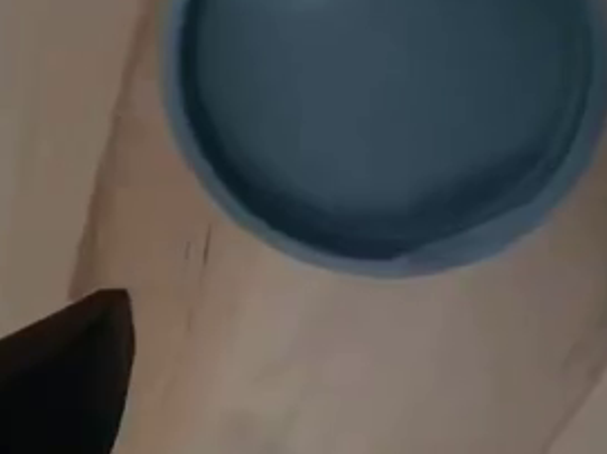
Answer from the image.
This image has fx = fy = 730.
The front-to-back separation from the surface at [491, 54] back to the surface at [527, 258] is 7.4 centimeters.
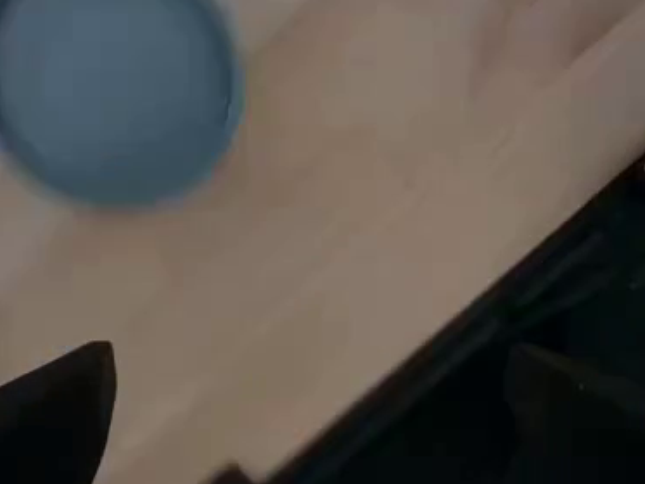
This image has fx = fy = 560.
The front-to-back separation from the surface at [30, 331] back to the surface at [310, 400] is 4.2 centimeters.
